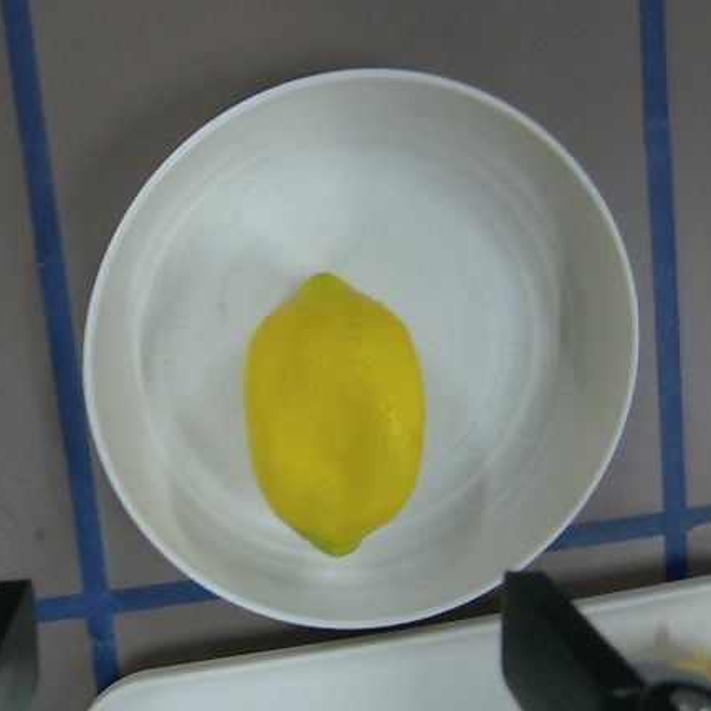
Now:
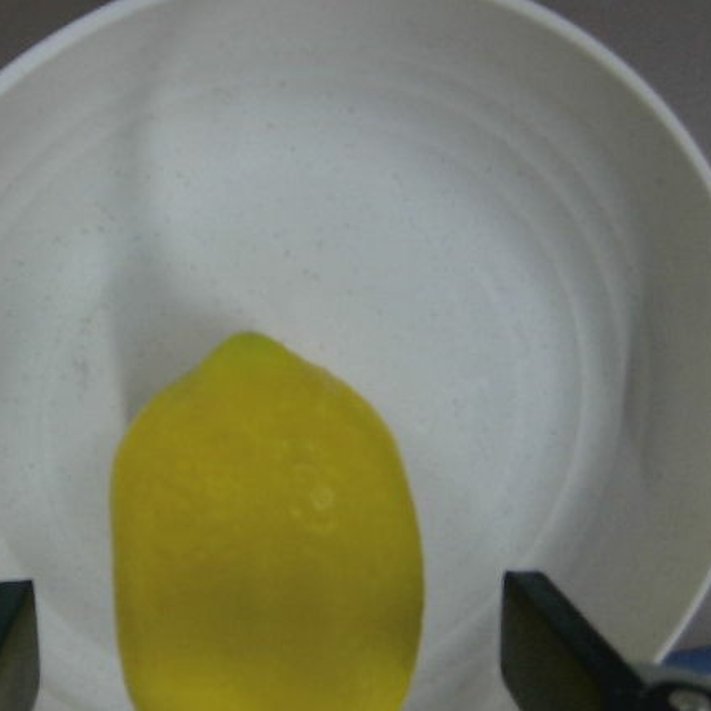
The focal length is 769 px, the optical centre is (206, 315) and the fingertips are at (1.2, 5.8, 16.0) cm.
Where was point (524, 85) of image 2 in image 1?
[481, 136]
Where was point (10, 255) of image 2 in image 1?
[183, 240]
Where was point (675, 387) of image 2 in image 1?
[590, 319]
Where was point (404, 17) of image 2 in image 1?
[409, 101]
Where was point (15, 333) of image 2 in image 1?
[184, 286]
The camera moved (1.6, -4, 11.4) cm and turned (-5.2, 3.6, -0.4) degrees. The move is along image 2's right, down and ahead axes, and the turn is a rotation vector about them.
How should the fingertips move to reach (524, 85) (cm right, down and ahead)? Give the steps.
Same point in image 1: (481, 136)
Lens distortion: small
Corrected for the turn = (481, 136) rotated by (5.2, -3.6, 0.4) degrees = (435, 67)
Shift in x = 435 - 524 = -89 px
Pixels from centre = 435 - 206 = 229 px
Depth = (focal length × move right - pixels from centre × move ahead) / shift = (769 × 1.6 - 229 × 11.4) / (-89) = (1230.4 - 2610.6) / (-89) = -1380.2 / (-89) = 15.5 cm
Right of the camera = (x - centre x) × depth / focal length = (524 - 206) × 15.5 / 769 = 6.4 cm
Down from the camera = (y - centre y) × depth / focal length = (85 - 315) × 15.5 / 769 = -4.6 cm
Offset = (right, down, depth) - fingertips = (6.4, -4.6, 15.5) - (1.2, 5.8, 16.0) = (5.2, -10.4, -0.5) cm
Between the fingers? no
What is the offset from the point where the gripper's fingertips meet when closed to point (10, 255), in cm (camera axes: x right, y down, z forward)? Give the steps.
Same point in image 1: (183, 240)
Lens distortion: small
Corrected for the turn = (183, 240) rotated by (5.2, -3.6, 0.4) degrees = (135, 168)
Shift in x = 135 - 10 = 125 px
Pixels from centre = 135 - 206 = -71 px
Depth = (focal length × move right - pixels from centre × move ahead) / shift = (769 × 1.6 - (-71) × 11.4) / 125 = (1230.4 - (-809.4)) / 125 = 2039.8 / 125 = 16.3 cm
Right of the camera = (x - centre x) × depth / focal length = (10 - 206) × 16.3 / 769 = -4.2 cm
Down from the camera = (y - centre y) × depth / focal length = (255 - 315) × 16.3 / 769 = -1.3 cm
Offset = (right, down, depth) - fingertips = (-4.2, -1.3, 16.3) - (1.2, 5.8, 16.0) = (-5.4, -7.1, 0.3) cm
Between the fingers? no
